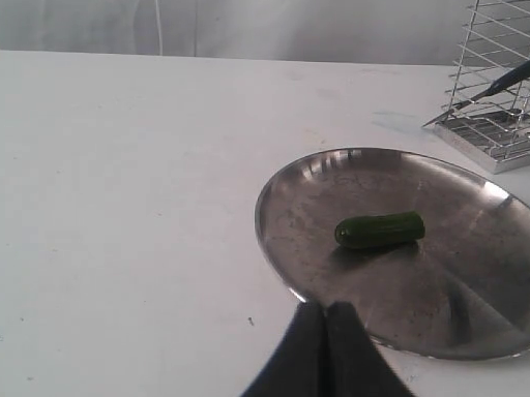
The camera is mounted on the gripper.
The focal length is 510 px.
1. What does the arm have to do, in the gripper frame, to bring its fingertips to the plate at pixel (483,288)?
Shift 0.124 metres to the right, 0.126 metres down and 0.240 metres forward.
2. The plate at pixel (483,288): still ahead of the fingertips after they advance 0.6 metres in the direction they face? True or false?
false
